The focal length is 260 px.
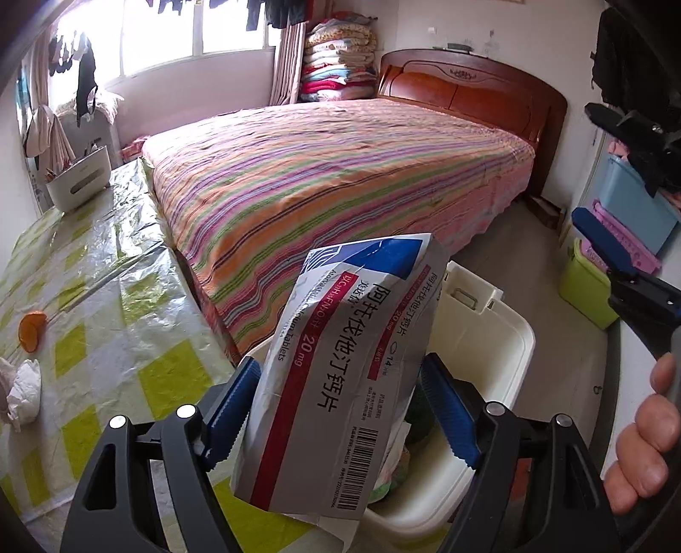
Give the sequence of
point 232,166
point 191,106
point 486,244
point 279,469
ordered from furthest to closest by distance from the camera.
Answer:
point 191,106 → point 486,244 → point 232,166 → point 279,469

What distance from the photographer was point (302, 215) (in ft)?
1.119

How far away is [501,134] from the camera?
4.029 ft

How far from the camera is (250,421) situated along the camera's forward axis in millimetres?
81

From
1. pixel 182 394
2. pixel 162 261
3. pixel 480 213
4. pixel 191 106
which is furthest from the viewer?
pixel 191 106

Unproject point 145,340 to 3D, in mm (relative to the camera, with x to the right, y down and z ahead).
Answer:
(-168, 44, 178)

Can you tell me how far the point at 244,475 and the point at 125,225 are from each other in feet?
1.435

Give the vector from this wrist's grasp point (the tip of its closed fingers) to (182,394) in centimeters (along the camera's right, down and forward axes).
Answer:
(-11.1, 4.0, 1.9)

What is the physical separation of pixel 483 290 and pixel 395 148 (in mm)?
484

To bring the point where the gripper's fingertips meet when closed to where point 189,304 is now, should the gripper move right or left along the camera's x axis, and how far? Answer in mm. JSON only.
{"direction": "left", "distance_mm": 137}

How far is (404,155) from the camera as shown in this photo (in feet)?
1.765

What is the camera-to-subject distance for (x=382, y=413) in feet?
0.288

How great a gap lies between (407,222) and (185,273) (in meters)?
0.427

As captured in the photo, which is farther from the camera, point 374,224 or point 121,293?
point 374,224

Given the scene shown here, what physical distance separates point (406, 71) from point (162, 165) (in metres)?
2.182

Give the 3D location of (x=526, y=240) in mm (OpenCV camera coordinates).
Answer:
(1109, -288, 1251)

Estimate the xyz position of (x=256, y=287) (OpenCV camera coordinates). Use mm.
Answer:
(-101, -2, 306)

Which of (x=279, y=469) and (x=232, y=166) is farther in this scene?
(x=232, y=166)

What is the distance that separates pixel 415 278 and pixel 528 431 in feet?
0.244

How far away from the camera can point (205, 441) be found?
0.063m

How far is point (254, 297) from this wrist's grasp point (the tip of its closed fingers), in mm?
203

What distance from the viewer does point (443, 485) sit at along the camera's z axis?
126 mm

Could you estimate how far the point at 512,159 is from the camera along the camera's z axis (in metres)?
0.911

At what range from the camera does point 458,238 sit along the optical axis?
2.603 ft

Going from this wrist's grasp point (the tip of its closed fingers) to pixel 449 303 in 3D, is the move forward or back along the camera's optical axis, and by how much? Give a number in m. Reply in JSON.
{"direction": "forward", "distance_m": 0.124}

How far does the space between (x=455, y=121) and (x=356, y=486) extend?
185.0 cm

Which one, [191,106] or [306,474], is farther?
[191,106]
